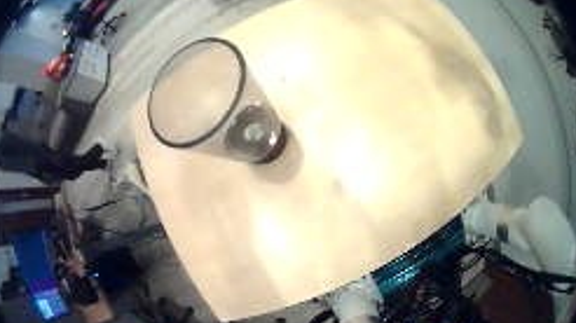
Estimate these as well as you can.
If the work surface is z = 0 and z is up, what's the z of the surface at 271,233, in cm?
0.0 cm
